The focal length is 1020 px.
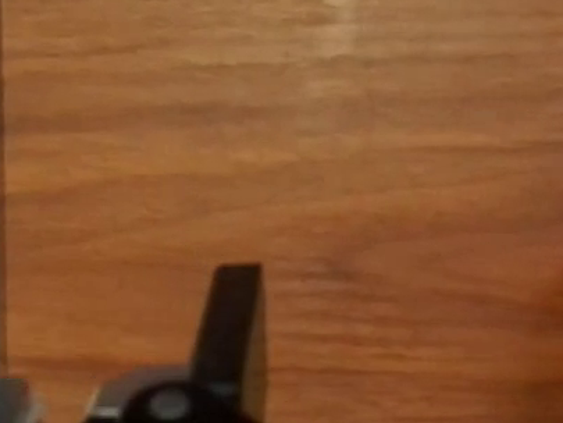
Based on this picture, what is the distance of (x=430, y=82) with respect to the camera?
22.2 cm

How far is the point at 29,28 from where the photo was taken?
230 millimetres

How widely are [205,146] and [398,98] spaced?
44 millimetres

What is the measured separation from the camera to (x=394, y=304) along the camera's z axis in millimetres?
224

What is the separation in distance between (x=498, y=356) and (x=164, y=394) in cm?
12.2

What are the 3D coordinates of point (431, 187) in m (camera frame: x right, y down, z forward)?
(0.033, -0.005, 0.222)

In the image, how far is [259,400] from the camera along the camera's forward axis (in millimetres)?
143

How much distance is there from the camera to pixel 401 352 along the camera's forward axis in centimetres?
22.4

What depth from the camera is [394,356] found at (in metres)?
0.224

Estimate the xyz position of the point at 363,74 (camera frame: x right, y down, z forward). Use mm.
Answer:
(18, -30, 223)

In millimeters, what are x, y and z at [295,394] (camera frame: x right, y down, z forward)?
(3, 40, 226)

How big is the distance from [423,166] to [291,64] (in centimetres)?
3.7

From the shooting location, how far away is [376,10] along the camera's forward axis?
22.2cm

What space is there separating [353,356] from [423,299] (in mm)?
20

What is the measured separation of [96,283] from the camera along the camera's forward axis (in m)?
0.230

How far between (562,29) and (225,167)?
0.262 feet

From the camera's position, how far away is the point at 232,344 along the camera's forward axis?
131 mm
